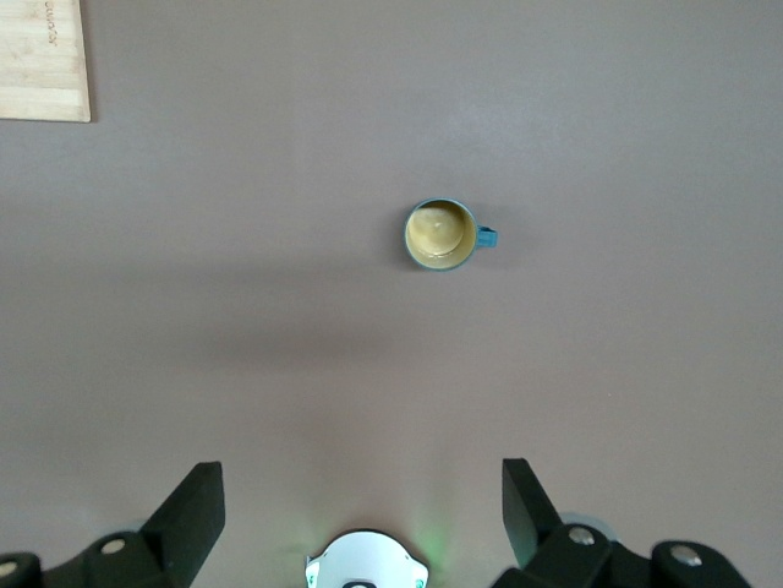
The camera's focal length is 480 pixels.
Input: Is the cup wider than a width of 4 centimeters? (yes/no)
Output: Yes.
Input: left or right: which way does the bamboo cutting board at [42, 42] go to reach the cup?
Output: Right.
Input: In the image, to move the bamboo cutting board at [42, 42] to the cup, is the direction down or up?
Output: Down.
